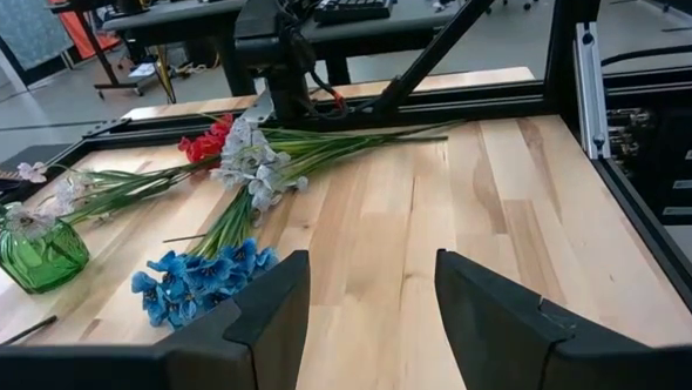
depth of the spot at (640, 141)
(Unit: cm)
48.4 centimeters
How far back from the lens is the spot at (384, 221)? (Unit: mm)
368 millimeters
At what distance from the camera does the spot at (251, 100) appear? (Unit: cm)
69.9 centimeters
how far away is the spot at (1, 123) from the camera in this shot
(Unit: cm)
369.3 centimeters
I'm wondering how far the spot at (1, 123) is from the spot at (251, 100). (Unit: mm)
4454 millimeters
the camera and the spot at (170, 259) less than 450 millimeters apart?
yes
